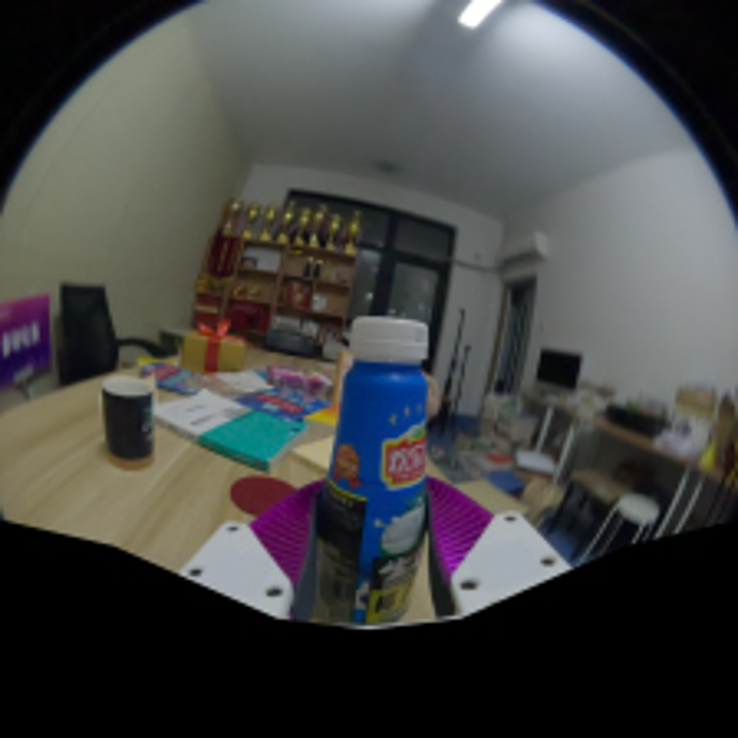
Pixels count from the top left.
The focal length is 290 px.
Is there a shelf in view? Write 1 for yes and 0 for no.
1

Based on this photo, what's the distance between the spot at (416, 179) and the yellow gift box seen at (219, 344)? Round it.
around 344 centimetres

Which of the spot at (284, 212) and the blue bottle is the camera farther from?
the spot at (284, 212)

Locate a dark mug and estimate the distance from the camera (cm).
(130, 416), 24 centimetres

